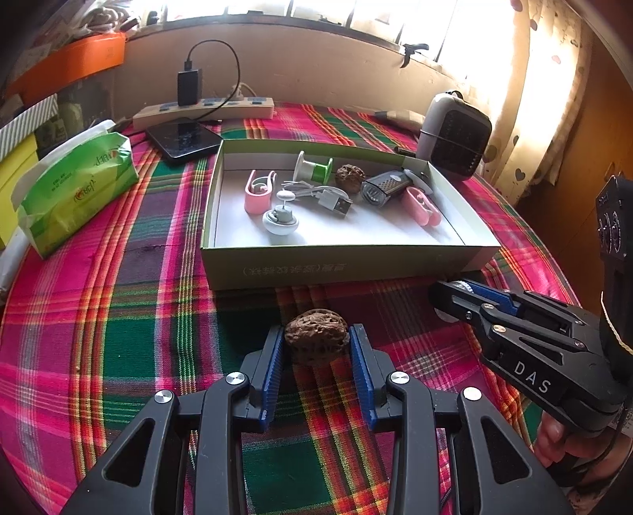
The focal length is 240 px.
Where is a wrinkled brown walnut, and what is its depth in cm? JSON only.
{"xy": [315, 335], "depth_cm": 10.7}
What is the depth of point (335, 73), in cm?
44.0
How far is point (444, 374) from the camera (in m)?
0.131
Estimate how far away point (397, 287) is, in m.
0.168
